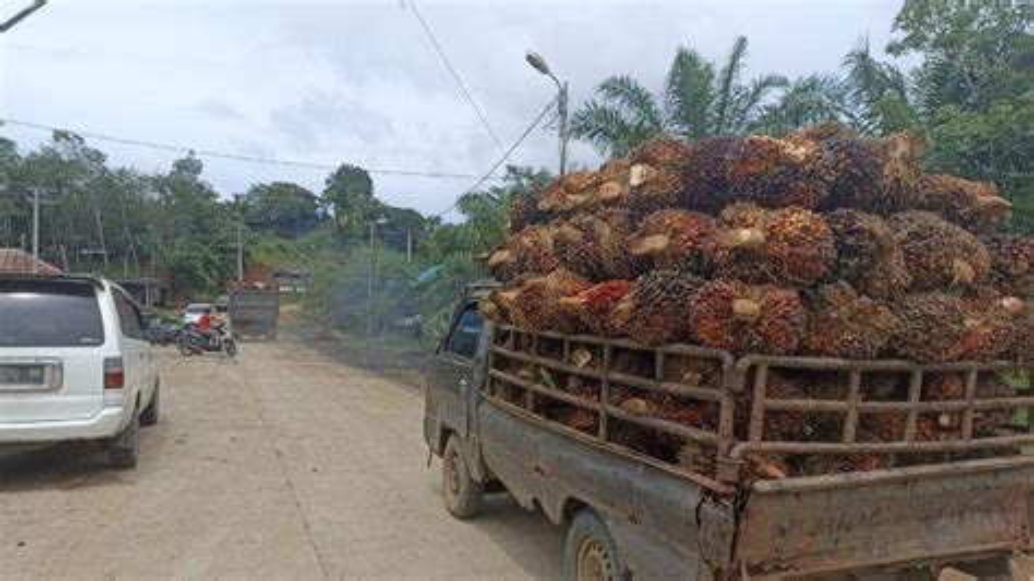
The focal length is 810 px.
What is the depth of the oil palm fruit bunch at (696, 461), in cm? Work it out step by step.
Endpoints: (677, 453), (716, 466)
Physical size ≈ 15.7 cm
Apparent size = sqrt((716 - 677)^2 + (466 - 453)^2) = 41 px
Depth = focal length * physical size / apparent size = 810 * 15.7 / 41 = 310.2 cm
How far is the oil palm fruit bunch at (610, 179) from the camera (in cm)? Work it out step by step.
Endpoints: (612, 159), (612, 203)
Physical size ≈ 24.3 cm
Apparent size = 203 - 159 = 44 px
Depth = focal length * physical size / apparent size = 810 * 24.3 / 44 = 447.3 cm
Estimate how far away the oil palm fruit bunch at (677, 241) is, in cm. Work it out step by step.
Endpoints: (631, 239), (710, 239)
Physical size ≈ 34.9 cm
Apparent size = 710 - 631 = 79 px
Depth = focal length * physical size / apparent size = 810 * 34.9 / 79 = 357.8 cm
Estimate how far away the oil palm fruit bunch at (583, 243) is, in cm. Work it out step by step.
Endpoints: (587, 215), (587, 277)
Physical size ≈ 33.5 cm
Apparent size = 277 - 215 = 62 px
Depth = focal length * physical size / apparent size = 810 * 33.5 / 62 = 437.7 cm
